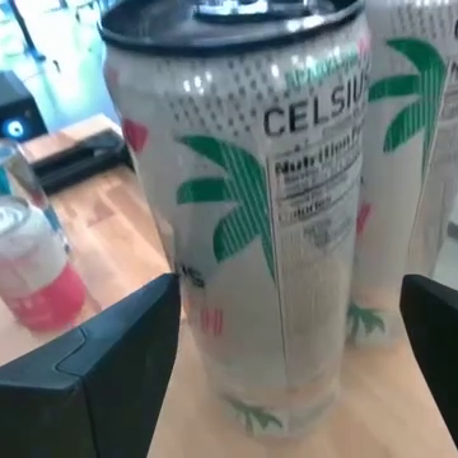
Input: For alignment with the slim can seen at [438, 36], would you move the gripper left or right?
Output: Right!
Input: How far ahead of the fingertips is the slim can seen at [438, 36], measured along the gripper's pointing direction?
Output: Estimated 1.6 centimeters.
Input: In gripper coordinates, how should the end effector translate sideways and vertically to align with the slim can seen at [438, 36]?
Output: It's 3.3 centimeters to the right and 6.4 centimeters up.
